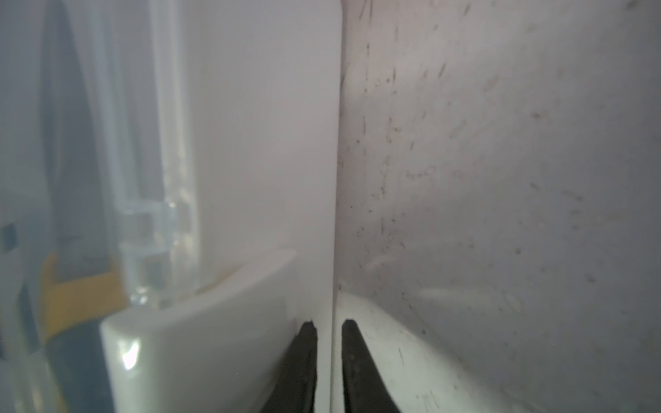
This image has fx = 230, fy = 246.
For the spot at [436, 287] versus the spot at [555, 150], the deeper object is the spot at [436, 287].
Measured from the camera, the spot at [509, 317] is 0.077 metres away.
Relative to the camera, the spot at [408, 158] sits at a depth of 0.092 metres.
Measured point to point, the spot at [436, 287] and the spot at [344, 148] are 0.068 metres apart.
